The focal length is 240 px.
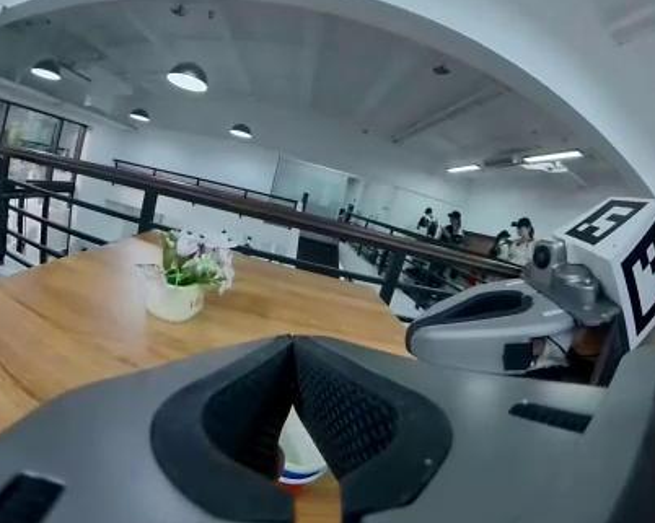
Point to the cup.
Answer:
(298, 448)

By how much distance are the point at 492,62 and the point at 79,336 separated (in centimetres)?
217.7

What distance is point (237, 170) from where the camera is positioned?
5172 mm

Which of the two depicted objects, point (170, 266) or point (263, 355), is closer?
point (263, 355)

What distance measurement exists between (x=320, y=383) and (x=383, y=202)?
6.018 metres

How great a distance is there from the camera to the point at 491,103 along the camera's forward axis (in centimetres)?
324.3

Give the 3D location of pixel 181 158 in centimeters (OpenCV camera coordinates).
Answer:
(-347.8, -240.1, 487.0)

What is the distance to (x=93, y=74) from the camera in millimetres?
2588

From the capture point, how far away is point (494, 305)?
7.50 inches

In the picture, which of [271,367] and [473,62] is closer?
[271,367]

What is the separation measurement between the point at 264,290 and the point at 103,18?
5015 mm

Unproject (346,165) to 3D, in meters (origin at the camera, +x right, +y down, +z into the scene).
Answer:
(0.477, -2.220, 5.444)

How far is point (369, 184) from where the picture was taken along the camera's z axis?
5.626 meters

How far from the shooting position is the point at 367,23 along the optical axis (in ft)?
3.460

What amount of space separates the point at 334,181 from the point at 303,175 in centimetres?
74.8

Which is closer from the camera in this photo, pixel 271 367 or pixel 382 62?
pixel 271 367

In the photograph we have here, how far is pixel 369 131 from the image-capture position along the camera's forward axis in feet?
17.370

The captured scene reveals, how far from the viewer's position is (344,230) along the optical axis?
1.185 metres
